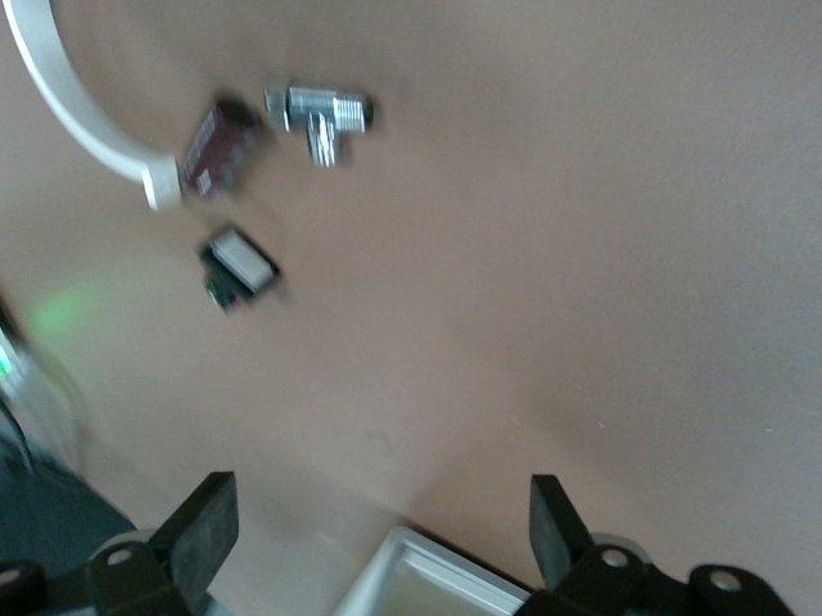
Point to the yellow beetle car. I don't see any yellow beetle car in this image.
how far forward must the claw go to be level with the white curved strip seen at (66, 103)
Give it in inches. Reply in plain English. Around 7.0 inches to go.
